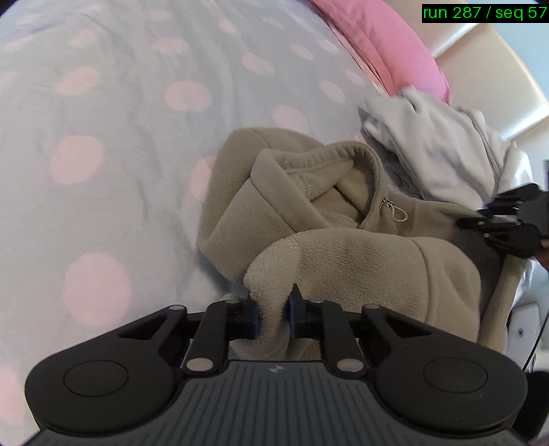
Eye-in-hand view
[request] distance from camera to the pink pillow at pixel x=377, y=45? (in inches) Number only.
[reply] 26.3
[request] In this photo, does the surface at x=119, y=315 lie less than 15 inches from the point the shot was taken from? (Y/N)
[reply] Y
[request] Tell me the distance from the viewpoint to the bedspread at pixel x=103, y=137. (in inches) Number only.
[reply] 9.5
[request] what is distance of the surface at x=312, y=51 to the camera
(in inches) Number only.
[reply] 23.5
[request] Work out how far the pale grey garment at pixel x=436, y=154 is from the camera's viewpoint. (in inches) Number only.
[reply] 16.3
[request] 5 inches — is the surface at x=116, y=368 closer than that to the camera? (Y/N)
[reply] Y
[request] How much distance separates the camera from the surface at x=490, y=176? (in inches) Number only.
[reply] 13.8
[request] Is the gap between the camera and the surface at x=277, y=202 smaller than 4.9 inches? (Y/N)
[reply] N
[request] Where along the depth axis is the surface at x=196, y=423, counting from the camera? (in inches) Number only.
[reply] 1.5
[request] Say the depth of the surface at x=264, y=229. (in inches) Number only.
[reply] 7.7
